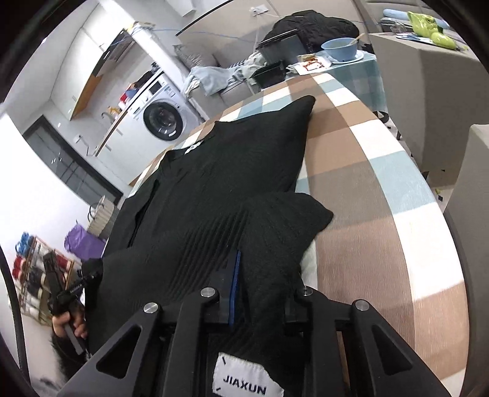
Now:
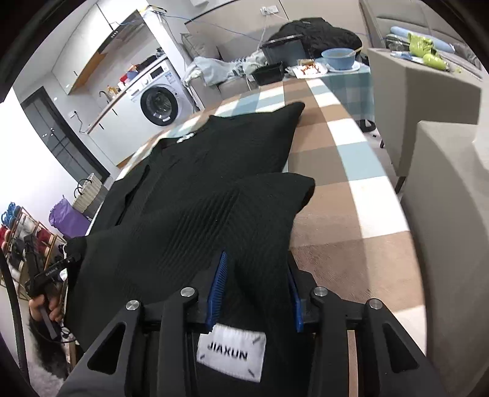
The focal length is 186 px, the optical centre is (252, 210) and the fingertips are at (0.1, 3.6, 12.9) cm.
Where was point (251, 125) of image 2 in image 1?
[258, 129]
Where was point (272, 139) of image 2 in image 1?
[282, 143]
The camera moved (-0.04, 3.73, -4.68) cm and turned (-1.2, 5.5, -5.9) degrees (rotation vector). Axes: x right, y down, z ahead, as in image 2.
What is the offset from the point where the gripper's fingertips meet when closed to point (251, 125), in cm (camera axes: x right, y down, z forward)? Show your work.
Same point in image 1: (258, 129)
Lens distortion: small
Without the rotation = (258, 129) rotated by (1.2, -5.5, 5.9) degrees = (249, 125)
Parallax in x = 249 - 251 = -2 px, too small to triangulate
Depth: about 28.5 cm
Right of the camera: about -0.3 cm
Down from the camera: about -14.0 cm
From the fingertips = (right, down, depth) - fingertips = (-0.3, -14.0, 28.5) - (0.1, 3.6, 12.9) = (-0.4, -17.6, 15.6) cm
Between the fingers? no
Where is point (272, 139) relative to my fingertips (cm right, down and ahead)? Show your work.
Same point in image 1: (282, 143)
Lens distortion: too large to triangulate
Depth: about 23.2 cm
Right of the camera: about 2.6 cm
Down from the camera: about -9.4 cm
From the fingertips = (right, down, depth) - fingertips = (2.6, -9.4, 23.2) - (0.1, 3.6, 12.9) = (2.5, -13.0, 10.3) cm
Between the fingers? no
